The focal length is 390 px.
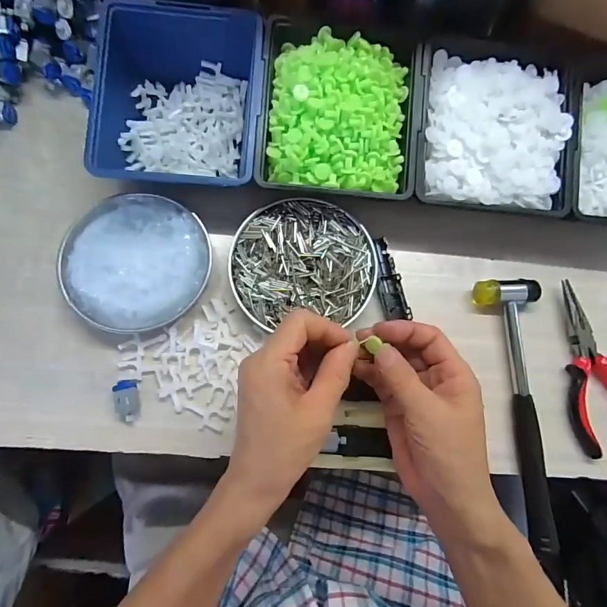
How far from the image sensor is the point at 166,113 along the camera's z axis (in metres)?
0.396

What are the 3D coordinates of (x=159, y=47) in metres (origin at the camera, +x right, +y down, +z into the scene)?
(-0.152, -0.272, 0.411)

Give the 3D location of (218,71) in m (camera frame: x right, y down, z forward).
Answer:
(-0.087, -0.238, 0.397)

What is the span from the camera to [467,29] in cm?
42.9

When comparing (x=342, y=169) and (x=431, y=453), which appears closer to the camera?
(x=431, y=453)

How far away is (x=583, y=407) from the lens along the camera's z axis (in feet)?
1.184

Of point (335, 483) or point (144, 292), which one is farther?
point (335, 483)

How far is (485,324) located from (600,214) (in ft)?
0.487

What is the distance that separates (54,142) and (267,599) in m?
0.482

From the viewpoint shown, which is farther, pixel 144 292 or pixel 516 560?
pixel 144 292

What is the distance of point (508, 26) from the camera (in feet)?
1.333

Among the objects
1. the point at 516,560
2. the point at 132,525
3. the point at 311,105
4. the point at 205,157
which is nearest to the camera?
the point at 516,560

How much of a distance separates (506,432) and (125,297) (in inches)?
14.52

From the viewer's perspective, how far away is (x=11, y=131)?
1.301 ft

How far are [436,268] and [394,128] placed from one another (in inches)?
5.54

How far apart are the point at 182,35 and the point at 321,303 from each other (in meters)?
0.329

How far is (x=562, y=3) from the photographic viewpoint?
0.364 meters

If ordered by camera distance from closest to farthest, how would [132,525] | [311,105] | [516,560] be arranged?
[516,560]
[311,105]
[132,525]

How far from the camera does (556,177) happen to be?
359 millimetres

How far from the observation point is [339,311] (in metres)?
0.357

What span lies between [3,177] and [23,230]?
0.202ft

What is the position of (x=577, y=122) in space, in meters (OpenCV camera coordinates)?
(0.256, -0.169, 0.362)

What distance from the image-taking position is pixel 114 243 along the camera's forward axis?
36.0 centimetres
